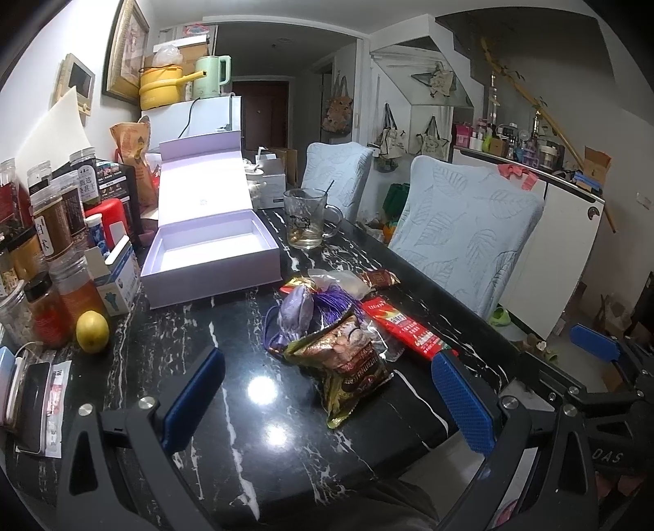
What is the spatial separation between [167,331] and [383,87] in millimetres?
2437

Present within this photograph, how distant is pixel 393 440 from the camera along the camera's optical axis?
18.3cm

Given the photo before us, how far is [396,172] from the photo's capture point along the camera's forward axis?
2257 millimetres

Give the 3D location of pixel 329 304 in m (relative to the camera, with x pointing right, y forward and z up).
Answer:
(0.004, 0.299, -0.034)

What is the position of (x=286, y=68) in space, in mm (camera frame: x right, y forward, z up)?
(-564, 2655, 2978)

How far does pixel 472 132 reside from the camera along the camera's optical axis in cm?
136.8

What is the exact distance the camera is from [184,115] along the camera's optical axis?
33.88 inches

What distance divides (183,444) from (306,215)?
0.431m

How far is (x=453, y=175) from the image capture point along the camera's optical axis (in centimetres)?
63.6

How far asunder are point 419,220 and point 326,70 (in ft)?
9.751

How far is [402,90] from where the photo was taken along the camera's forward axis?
183.6 centimetres

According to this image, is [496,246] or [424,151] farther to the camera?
[424,151]

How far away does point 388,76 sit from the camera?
5.648 feet

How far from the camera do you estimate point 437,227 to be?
2.164 feet

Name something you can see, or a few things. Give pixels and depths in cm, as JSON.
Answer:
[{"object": "open lilac box", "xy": [213, 249], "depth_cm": 48.0}]

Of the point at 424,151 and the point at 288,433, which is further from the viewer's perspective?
the point at 424,151

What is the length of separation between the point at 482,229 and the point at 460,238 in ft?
0.230

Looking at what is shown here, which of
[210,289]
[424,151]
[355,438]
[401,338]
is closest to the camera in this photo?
[355,438]
